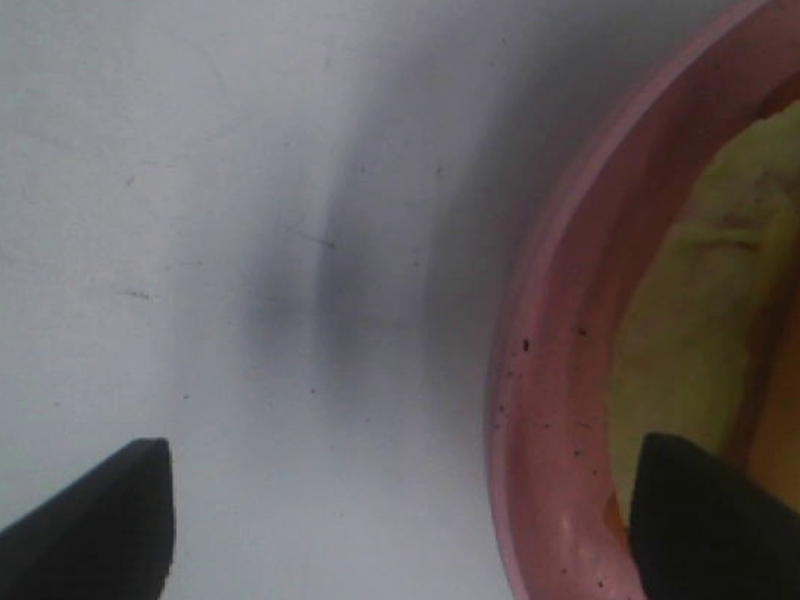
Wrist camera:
Input: From the wrist camera's point of view, how high or low is the pink plate at (599, 231) relative to the gripper's aim in centimeters? Reply in plain English.
Output: Estimate: 2.7 centimeters up.
Input: Which side of the fingers is the pink plate at (599, 231) on, and how far over in centimeters? Reply in plain English.
Output: About 4.6 centimeters right.
Input: How far must the end effector move forward until its tips are level with the pink plate at (599, 231) in centimeters? Reply in plain English.
Output: I'd say 6.0 centimeters.
